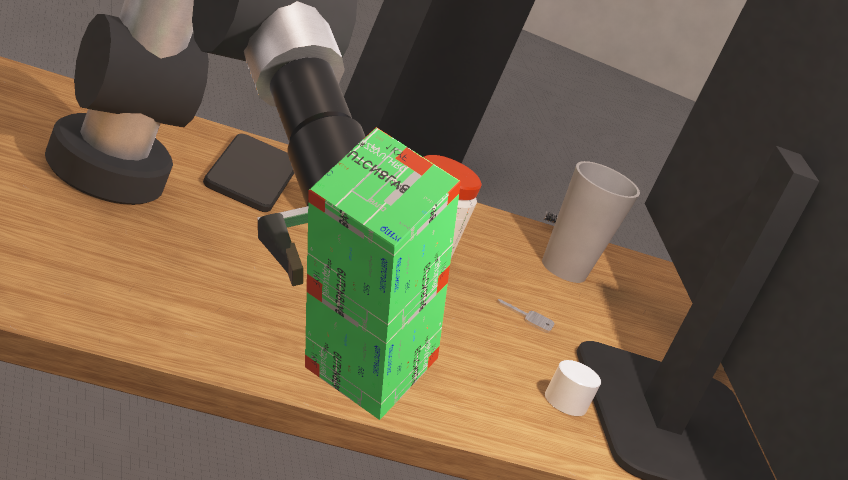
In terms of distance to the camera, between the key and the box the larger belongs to the key.
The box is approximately 0.10 m in width.
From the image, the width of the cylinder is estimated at 0.04 m.
